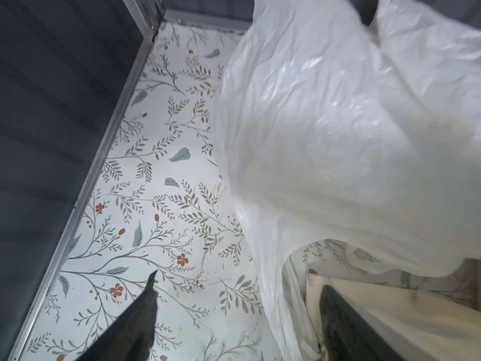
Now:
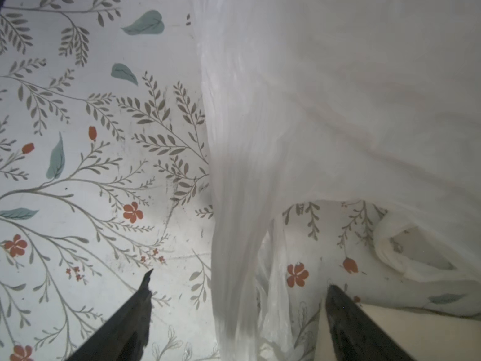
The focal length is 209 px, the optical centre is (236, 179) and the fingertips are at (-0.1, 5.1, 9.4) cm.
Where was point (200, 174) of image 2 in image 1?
[218, 231]
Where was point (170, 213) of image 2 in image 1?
[204, 257]
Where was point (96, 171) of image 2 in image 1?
[160, 238]
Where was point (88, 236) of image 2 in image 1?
[157, 278]
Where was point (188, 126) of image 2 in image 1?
[208, 205]
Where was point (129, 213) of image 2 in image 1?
[180, 260]
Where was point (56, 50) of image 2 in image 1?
[134, 176]
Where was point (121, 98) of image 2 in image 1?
[171, 196]
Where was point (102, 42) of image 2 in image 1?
[159, 168]
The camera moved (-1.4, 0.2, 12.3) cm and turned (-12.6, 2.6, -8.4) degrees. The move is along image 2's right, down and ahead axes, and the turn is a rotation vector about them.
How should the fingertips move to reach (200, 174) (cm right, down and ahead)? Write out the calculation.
Same point in image 1: (218, 231)
Lens distortion: small
With the camera's turn undone = (218, 231) rotated by (12.6, -2.6, 8.4) degrees = (205, 181)
Parallax in y = 181 - 174 = 7 px, too small to triangulate
Depth by eye ≈ 15.5 cm
Right of the camera = (x - centre x) × depth / focal length = (200 - 236) × 15.5 / 209 = -2.7 cm
Down from the camera = (y - centre y) × depth / focal length = (174 - 179) × 15.5 / 209 = -0.4 cm
From the fingertips = (right, down, depth) - fingertips = (-2.7, -0.4, 15.5) - (-0.1, 5.1, 9.4) = (-2.6, -5.5, 6.1) cm
Between the fingers? no
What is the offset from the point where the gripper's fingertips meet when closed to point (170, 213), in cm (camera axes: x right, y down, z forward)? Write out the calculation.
Same point in image 1: (204, 257)
Lens distortion: small
With the camera's turn undone = (204, 257) rotated by (12.6, -2.6, 8.4) degrees = (189, 203)
Parallax in x = 189 - 170 = 19 px
Pixels from centre = 189 - 236 = -47 px
Depth = (focal length × move right - pixels from centre × move ahead) / parallax = (209 × (-1.4) - (-47) × 12.3) / 19 = (-292.6 - (-578.1)) / 19 = 285.5 / 19 = 15.0 cm
Right of the camera = (x - centre x) × depth / focal length = (170 - 236) × 15.0 / 209 = -4.7 cm
Down from the camera = (y - centre y) × depth / focal length = (213 - 179) × 15.0 / 209 = 2.4 cm
From the fingertips = (right, down, depth) - fingertips = (-4.7, 2.4, 15.0) - (-0.1, 5.1, 9.4) = (-4.6, -2.7, 5.6) cm
Between the fingers? no
